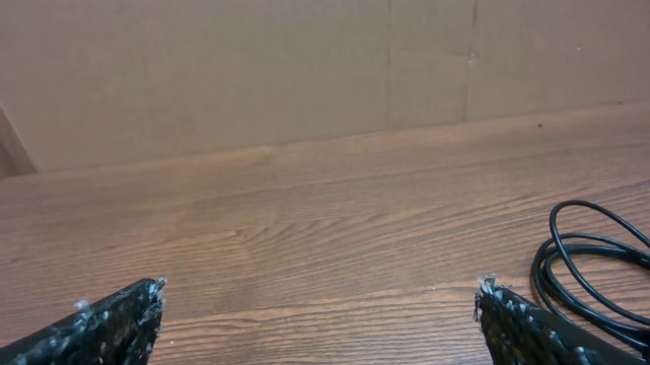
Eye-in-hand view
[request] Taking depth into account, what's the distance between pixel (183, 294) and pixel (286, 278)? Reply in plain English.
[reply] It's about 0.102 m.
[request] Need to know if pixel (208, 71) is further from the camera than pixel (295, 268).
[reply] Yep
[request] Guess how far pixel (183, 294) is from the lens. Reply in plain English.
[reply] Close to 0.321 m.
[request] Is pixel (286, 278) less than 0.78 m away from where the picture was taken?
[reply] Yep
